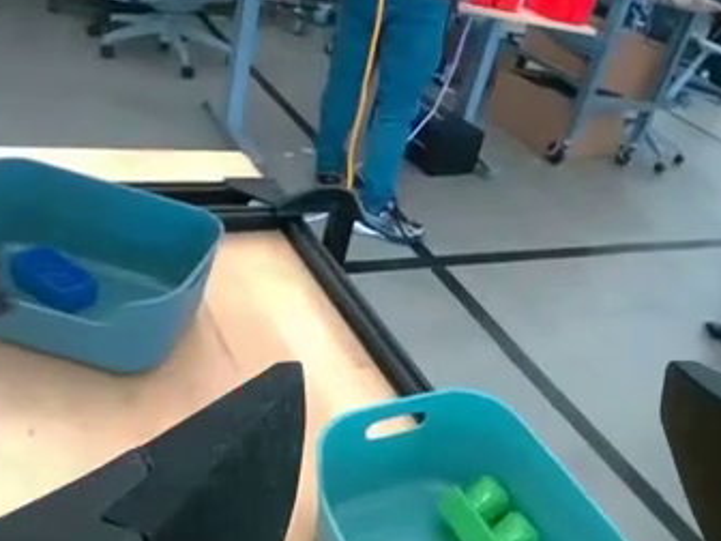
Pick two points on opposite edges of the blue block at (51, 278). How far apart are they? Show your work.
Real size ≈ 7.3 cm
Opposite edges: (12, 256), (94, 303)
Size in pixels = √((94 − 12)² + (303 − 256)²) = 95 px
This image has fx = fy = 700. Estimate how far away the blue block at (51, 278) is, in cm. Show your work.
Depth = focal length × real size ÷ size in pixels = 700 × 7.3 ÷ 95 = 53.8 cm
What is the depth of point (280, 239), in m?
0.71
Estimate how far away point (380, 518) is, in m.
0.45
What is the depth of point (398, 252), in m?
2.42
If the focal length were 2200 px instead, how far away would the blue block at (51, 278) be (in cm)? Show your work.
Depth = focal length × real size ÷ size in pixels = 2200 × 7.3 ÷ 95 = 169.1 cm
